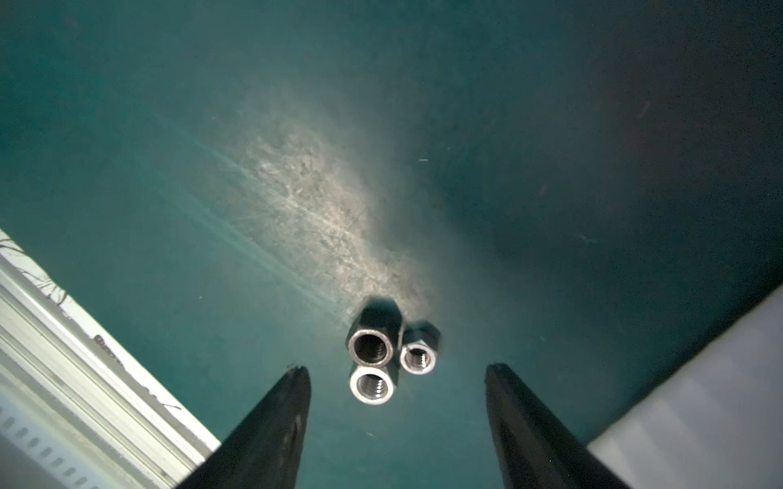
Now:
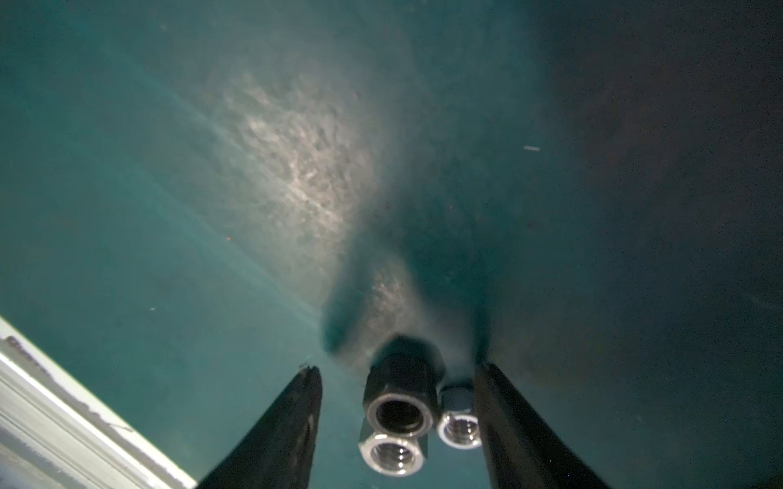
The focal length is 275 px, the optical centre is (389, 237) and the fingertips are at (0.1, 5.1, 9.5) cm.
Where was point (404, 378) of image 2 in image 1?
[372, 322]
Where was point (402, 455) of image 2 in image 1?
[379, 386]
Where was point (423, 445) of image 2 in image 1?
[393, 374]
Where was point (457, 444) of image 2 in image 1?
[414, 371]
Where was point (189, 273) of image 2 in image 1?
[225, 266]
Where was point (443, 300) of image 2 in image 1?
[391, 264]
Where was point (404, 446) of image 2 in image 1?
[378, 375]
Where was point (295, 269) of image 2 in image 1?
[294, 254]
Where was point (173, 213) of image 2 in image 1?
[215, 226]
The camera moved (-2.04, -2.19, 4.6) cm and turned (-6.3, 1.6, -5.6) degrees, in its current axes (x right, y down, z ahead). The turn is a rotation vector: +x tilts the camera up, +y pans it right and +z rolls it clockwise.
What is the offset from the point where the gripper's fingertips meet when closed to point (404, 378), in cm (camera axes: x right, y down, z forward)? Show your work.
Match in image 1: (372, 322)
Lens distortion: small
Corrected for the turn = (372, 322) rotated by (6.3, -1.6, 5.6) degrees = (358, 288)
Disparity in y = 288 − 378 = -90 px
Pixels from centre = 288 − 237 = 51 px
Depth = (focal length × move down − pixels from centre × move ahead) ÷ disparity = (275 × (-2.19) − 51 × 4.6) ÷ (-90) = (-602.25 − 234.6) ÷ (-90) = -836.85 ÷ (-90) = 9.3 cm
Right of the camera ≈ 0.5 cm
Down from the camera ≈ 4.5 cm
From the fingertips = (right, down, depth) − fingertips = (0.5, 4.5, 9.3) − (0.1, 5.1, 9.5) = (0.4, -0.6, -0.2) cm
Would closing now pinch that exact spot? yes
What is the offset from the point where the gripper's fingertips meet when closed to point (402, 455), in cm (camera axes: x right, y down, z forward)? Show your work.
Match in image 1: (379, 386)
Lens distortion: small
Corrected for the turn = (379, 386) rotated by (6.3, -1.6, 5.6) degrees = (360, 347)
Disparity in y = 347 − 455 = -108 px
Pixels from centre = 347 − 237 = 110 px
Depth = (focal length × move down − pixels from centre × move ahead) ÷ disparity = (275 × (-2.19) − 110 × 4.6) ÷ (-108) = (-602.25 − 506) ÷ (-108) = -1108.25 ÷ (-108) = 10.3 cm
Right of the camera ≈ 0.5 cm
Down from the camera ≈ 7.6 cm
From the fingertips = (right, down, depth) − fingertips = (0.5, 7.6, 10.3) − (0.1, 5.1, 9.5) = (0.4, 2.5, 0.8) cm
Would closing now pinch that exact spot? no
